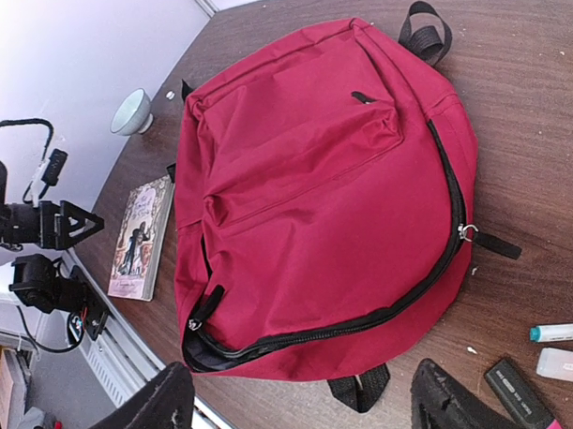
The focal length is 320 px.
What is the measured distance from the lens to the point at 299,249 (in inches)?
8.86

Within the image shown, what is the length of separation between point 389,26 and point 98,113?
641 millimetres

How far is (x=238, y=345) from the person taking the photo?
0.798ft

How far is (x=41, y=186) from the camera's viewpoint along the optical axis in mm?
366

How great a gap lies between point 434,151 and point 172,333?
37.2 centimetres

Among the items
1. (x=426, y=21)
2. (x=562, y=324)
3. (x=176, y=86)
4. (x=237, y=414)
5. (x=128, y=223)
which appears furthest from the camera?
(x=176, y=86)

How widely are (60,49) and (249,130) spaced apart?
1.790ft

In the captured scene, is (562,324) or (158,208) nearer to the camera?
(562,324)

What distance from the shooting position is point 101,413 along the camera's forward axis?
15.31 inches

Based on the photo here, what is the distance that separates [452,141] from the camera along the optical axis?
24.5cm

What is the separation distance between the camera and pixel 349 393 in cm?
24.6

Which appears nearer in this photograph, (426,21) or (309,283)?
(309,283)

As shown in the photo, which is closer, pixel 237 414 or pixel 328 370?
pixel 328 370

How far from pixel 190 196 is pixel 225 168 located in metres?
0.11

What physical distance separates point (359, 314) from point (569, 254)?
8.01 inches

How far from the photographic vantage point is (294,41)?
39.2cm

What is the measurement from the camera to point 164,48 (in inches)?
27.98

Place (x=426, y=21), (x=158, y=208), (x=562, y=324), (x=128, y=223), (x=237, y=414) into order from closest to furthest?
(x=562, y=324) < (x=237, y=414) < (x=426, y=21) < (x=158, y=208) < (x=128, y=223)

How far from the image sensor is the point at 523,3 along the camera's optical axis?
0.29 m

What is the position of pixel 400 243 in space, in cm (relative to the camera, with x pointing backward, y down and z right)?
(-21.1, 2.0, 7.9)

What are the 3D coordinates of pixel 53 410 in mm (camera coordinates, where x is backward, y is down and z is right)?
(-462, 419, -499)

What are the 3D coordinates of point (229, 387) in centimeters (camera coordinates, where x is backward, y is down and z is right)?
(-31.2, 19.0, -6.4)

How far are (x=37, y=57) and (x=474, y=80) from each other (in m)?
0.79
